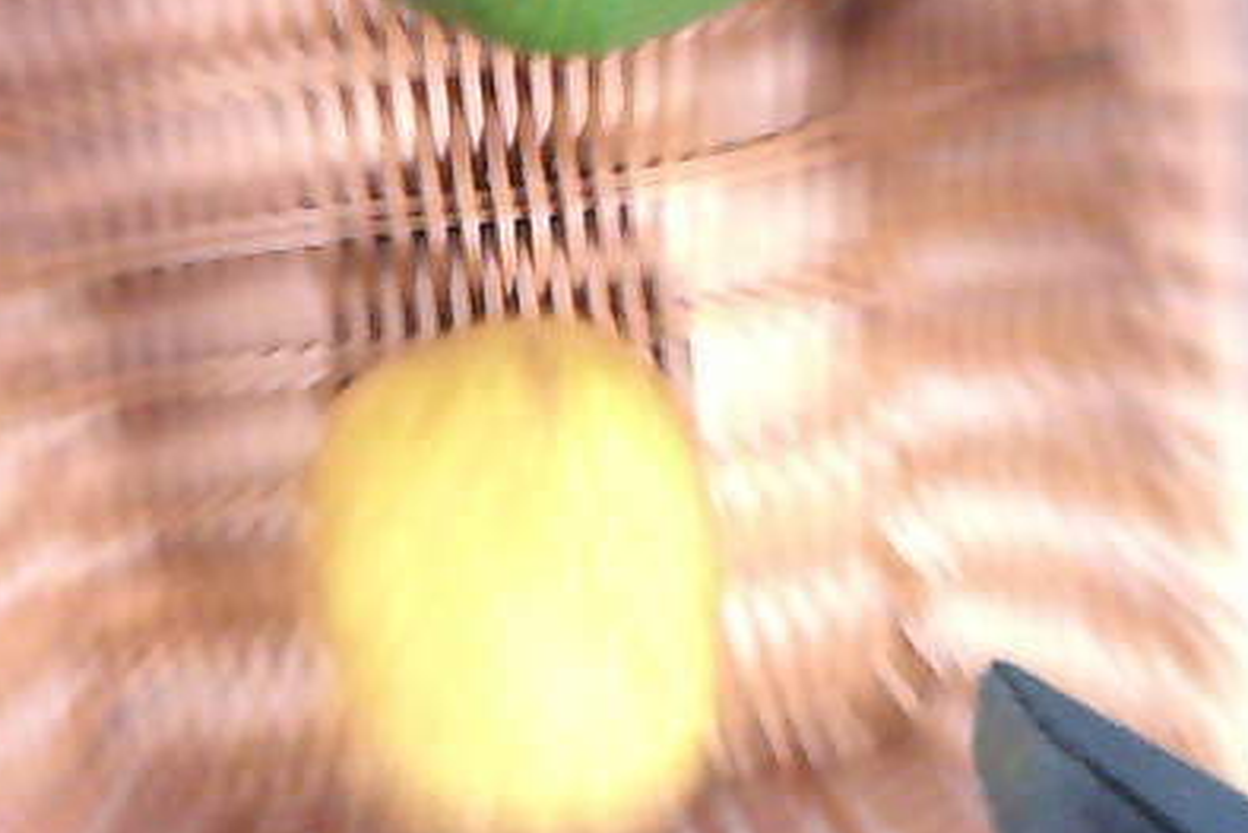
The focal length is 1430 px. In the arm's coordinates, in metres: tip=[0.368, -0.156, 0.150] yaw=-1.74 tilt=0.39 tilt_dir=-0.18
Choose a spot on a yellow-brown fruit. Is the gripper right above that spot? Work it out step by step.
Yellow-brown fruit: pixel (521, 590)
Going straight down, the gripper lands at: (487, 608)
Offset right in the picture ≈ 0.004 m
Offset up in the picture ≈ 0.002 m
Picture right, in the arm's axes = (cos(yaw), sin(yaw)) = (cos(-1.74), sin(-1.74)) = (-0.168, -0.986)
Picture up, in the arm's axes = (-sin(yaw), cos(yaw)) = (0.986, -0.168)
Move = offset right × picture right + offset up × picture up = 0.004 × (-0.168, -0.986) + 0.002 × (0.986, -0.168) = (0.001, -0.004) m
Goal = tip + move = (0.368, -0.156) + (0.001, -0.004) = (0.369, -0.160) m
Distance to move = √(0.001² + (-0.004)²) = 0.004 m
Lined up (within 0.02 m)? 0.004 < 0.02, so yes
